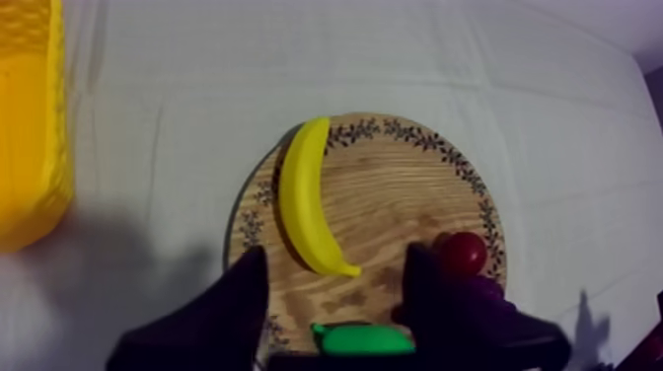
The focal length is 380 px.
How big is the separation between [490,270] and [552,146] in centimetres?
26.5

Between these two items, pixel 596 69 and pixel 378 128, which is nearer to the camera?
pixel 378 128

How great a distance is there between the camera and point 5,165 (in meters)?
0.272

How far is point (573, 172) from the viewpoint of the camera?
0.548m

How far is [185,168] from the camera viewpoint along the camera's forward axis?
34.7cm

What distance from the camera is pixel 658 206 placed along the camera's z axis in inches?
26.22

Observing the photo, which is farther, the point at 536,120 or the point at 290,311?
the point at 536,120

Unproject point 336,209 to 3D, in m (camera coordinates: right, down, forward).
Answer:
(0.006, 0.021, 0.385)

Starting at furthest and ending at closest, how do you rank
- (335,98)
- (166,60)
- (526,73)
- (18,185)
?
1. (526,73)
2. (335,98)
3. (166,60)
4. (18,185)

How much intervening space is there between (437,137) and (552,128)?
0.274 m

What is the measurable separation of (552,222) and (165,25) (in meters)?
0.580

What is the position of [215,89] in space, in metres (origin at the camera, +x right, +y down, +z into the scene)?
(-0.120, -0.103, 0.376)

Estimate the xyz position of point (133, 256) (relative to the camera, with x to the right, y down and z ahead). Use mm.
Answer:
(-179, 61, 310)

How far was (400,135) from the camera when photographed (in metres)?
0.424

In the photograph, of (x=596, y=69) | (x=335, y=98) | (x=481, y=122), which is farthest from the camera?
(x=596, y=69)

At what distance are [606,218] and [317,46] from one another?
0.572m

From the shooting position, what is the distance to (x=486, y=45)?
0.552 m

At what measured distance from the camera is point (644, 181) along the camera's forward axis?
661mm

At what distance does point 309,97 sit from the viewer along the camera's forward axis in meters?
0.412

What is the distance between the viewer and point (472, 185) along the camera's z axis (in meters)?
0.447

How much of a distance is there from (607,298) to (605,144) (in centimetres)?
30.8

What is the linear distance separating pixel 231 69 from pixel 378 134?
17.5 centimetres

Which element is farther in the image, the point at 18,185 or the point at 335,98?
the point at 335,98
